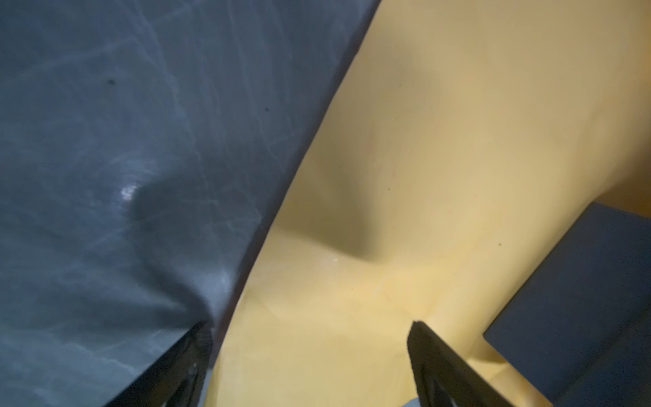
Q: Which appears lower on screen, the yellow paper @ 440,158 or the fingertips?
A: the fingertips
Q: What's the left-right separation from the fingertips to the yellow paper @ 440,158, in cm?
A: right 5.9 cm
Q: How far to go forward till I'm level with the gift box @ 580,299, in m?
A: 0.046 m
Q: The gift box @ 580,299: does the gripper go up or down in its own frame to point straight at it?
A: down
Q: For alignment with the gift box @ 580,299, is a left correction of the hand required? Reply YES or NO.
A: NO
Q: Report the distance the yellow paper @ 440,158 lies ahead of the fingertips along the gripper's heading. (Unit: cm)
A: 4.0 cm
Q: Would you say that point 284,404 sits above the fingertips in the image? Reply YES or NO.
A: NO
